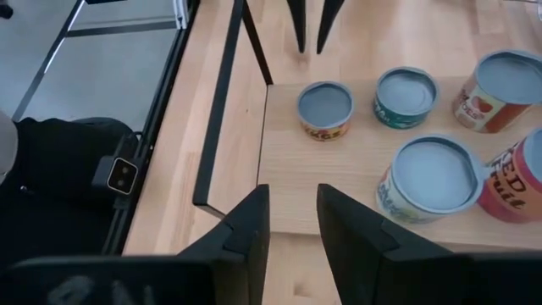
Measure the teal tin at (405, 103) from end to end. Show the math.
Physical size ≈ 7.0 cm
Opposite edges: (401, 128), (411, 68)
Size in pixels = sqrt((411 - 401)^2 + (128 - 68)^2) = 61 px
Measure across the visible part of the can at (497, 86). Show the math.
Physical size ≈ 6.4 cm
Opposite edges: (480, 62), (518, 116)
Size in pixels = sqrt((518 - 480)^2 + (116 - 62)^2) = 66 px
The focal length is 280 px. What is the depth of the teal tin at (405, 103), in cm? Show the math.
Distance = focal length * physical size / size in pixels = 280 * 7.0 / 61 = 32.1 cm
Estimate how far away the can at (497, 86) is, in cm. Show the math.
Distance = focal length * physical size / size in pixels = 280 * 6.4 / 66 = 27.2 cm
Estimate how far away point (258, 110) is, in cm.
41.8
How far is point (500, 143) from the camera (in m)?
0.293
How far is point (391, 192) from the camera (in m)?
0.232
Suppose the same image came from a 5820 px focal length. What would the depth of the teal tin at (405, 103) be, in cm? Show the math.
Distance = focal length * physical size / size in pixels = 5820 * 7.0 / 61 = 667.9 cm
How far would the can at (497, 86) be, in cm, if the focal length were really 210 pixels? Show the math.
Distance = focal length * physical size / size in pixels = 210 * 6.4 / 66 = 20.4 cm
